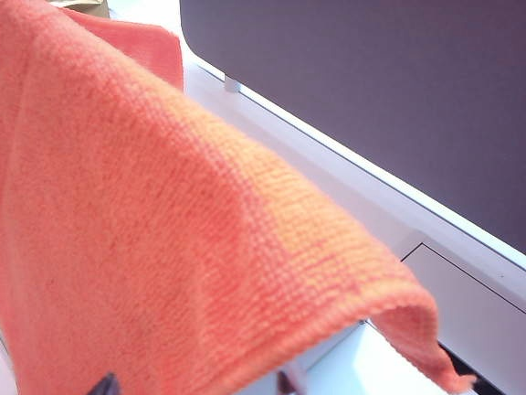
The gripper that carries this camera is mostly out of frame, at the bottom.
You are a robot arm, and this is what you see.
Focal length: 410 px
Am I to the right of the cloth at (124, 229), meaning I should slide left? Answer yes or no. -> yes
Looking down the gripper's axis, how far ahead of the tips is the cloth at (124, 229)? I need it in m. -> 0.056 m in the pointing direction.
